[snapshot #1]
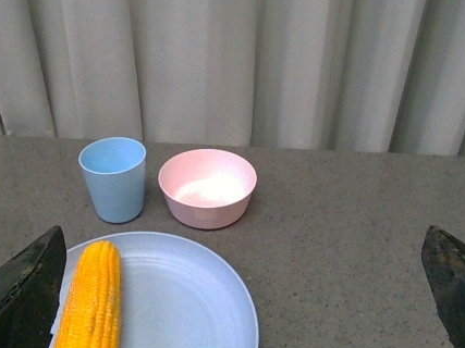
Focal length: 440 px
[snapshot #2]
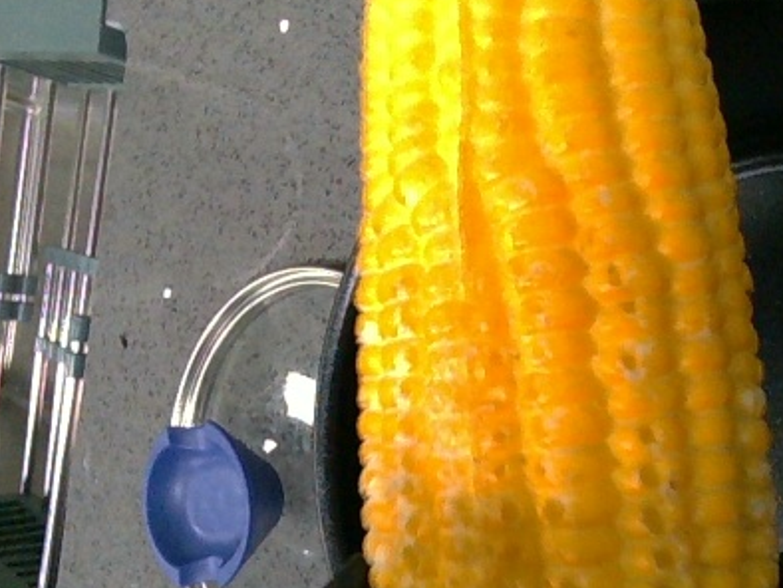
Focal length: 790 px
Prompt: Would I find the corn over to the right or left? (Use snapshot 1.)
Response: Left

